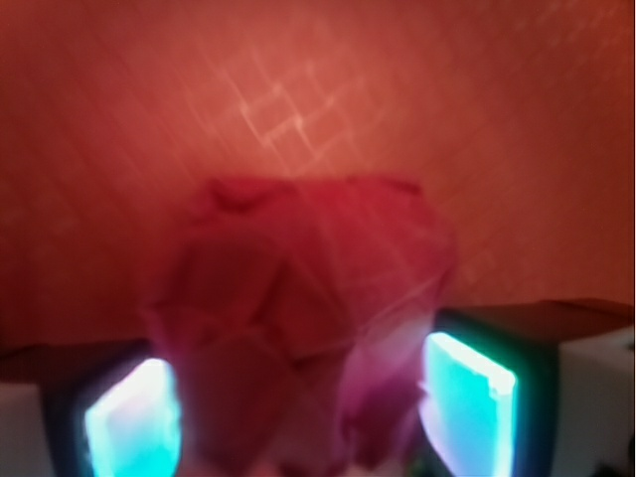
> Where along the depth axis is the point at 81,42, counting from the camera (cm)? Return JSON.
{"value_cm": 7.4}
> Along the viewing direction, how far away is the point at 449,184 (cm)? Return JSON.
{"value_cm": 9.0}
> Please tell me the depth of the point at 68,46 as seen from the camera. (in cm) Return JSON.
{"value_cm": 7.4}
> The point at 30,109: more than 3.8 centimeters from the lens or not? Return JSON.
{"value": true}
